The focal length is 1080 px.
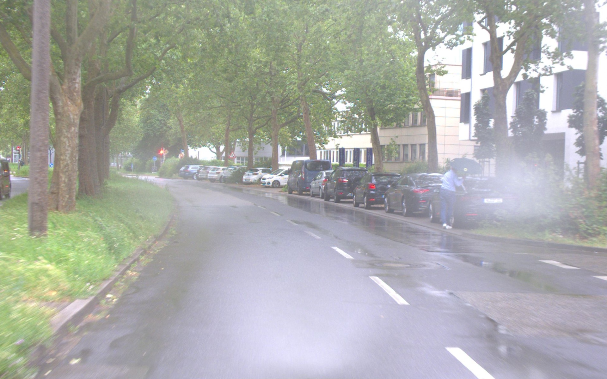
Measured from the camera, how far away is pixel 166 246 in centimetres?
2004

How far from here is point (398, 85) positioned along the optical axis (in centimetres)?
5565

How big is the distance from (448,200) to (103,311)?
711 inches

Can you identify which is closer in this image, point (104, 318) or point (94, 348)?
point (94, 348)

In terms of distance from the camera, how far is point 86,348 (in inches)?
360

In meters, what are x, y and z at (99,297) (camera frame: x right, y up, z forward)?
(-2.17, -1.20, 11.64)

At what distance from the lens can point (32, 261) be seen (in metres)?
11.9

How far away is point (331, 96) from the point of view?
71.5 meters

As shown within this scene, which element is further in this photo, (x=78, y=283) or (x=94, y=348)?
(x=78, y=283)

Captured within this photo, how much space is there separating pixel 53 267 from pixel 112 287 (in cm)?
106

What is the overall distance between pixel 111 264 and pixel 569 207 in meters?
12.6

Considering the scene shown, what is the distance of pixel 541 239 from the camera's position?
22499mm

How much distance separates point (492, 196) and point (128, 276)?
1576 centimetres

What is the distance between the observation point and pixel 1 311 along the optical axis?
8751mm

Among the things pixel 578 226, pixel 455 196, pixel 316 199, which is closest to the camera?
pixel 578 226

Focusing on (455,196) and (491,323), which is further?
(455,196)

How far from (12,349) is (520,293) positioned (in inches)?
313

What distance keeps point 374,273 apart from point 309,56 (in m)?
53.5

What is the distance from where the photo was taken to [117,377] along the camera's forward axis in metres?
8.01

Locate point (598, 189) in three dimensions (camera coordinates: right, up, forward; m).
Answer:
(6.71, -0.08, 24.44)

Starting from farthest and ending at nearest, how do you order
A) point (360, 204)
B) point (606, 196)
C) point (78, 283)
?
point (360, 204)
point (606, 196)
point (78, 283)

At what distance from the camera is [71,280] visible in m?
11.8

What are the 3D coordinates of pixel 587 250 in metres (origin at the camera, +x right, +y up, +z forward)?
(5.58, -1.25, 21.14)
